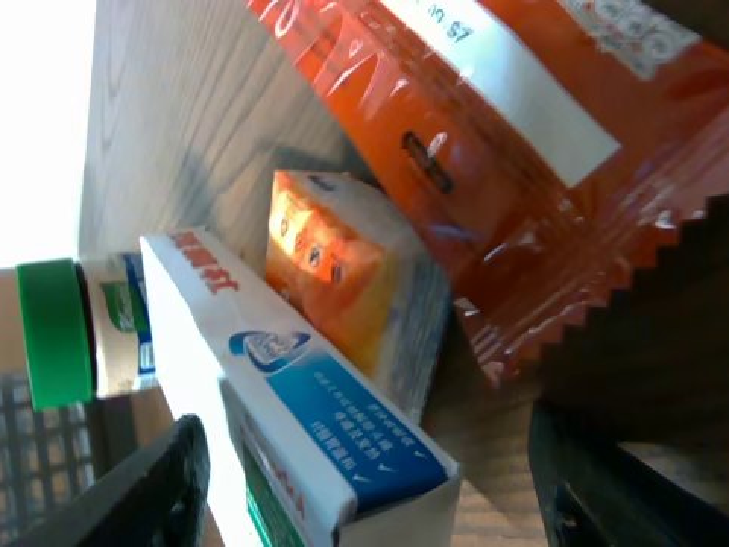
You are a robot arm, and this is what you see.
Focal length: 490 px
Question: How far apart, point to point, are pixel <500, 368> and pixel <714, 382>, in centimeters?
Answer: 3.0 cm

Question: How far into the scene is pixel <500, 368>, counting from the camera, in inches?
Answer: 3.0 in

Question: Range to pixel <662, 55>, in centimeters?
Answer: 6.6 cm

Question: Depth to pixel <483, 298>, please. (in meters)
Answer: 0.079 m

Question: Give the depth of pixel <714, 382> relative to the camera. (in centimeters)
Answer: 7.2 cm

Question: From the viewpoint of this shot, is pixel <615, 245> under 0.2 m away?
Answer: yep

